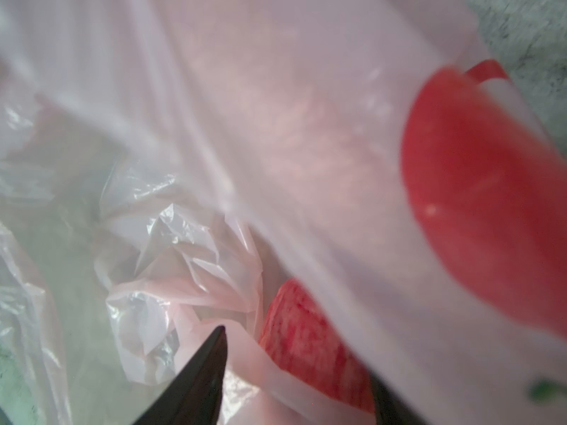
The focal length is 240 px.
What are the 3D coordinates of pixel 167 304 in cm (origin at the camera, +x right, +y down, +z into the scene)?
(-8.9, 6.6, 19.2)

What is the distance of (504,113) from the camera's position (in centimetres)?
14.2

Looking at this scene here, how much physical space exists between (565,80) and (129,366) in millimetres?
367

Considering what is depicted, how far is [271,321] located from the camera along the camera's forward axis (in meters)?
0.128

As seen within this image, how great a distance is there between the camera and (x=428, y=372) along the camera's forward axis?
5.63 inches

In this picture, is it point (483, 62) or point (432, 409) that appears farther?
point (483, 62)

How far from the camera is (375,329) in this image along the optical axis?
14.6cm

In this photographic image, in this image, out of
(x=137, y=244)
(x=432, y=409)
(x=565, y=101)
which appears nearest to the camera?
(x=432, y=409)

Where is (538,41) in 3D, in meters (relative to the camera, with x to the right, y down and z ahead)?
(0.166, -0.103, 0.141)

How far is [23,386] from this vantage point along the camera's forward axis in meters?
0.243

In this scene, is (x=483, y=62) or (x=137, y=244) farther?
(x=137, y=244)

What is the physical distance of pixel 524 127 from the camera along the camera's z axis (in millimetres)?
139

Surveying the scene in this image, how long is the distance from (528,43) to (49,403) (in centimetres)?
46.4

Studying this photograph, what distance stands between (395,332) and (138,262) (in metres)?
0.202

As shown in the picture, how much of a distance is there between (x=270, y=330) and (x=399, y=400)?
0.231 feet

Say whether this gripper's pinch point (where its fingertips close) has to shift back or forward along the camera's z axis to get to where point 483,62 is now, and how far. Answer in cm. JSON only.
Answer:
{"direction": "forward", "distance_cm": 5.2}

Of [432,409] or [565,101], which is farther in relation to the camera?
[565,101]

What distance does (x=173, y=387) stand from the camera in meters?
0.069

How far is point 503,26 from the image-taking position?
0.148m

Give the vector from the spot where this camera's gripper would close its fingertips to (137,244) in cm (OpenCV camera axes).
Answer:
(-12.6, -2.4, 10.8)

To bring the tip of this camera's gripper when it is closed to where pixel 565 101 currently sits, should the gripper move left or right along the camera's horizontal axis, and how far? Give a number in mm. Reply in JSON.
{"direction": "right", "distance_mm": 169}

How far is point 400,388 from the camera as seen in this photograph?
6.7 cm

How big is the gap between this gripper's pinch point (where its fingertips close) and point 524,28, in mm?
227

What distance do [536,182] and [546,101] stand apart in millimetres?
50

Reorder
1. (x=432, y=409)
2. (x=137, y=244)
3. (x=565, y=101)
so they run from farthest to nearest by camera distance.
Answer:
(x=137, y=244) > (x=565, y=101) > (x=432, y=409)

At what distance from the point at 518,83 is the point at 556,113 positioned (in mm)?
28

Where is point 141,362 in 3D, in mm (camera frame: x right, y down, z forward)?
(-115, 114, 204)
